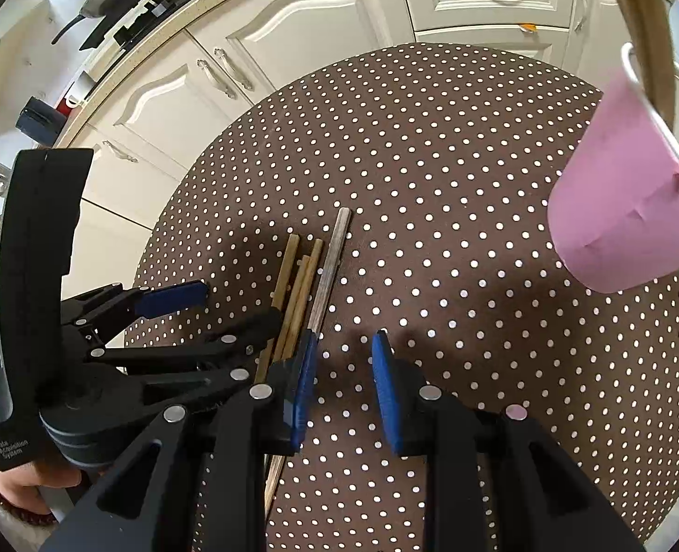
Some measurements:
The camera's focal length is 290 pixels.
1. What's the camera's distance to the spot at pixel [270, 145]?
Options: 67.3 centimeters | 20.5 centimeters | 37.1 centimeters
20.5 centimeters
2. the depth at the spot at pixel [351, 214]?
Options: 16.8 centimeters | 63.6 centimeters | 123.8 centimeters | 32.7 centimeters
16.8 centimeters
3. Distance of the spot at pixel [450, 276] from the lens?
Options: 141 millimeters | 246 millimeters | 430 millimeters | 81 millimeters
141 millimeters
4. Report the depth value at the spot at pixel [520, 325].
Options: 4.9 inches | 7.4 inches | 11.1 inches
4.9 inches
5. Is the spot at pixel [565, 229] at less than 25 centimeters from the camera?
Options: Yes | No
Yes
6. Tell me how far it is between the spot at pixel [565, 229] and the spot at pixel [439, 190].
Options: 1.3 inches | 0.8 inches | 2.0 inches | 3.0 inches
3.0 inches
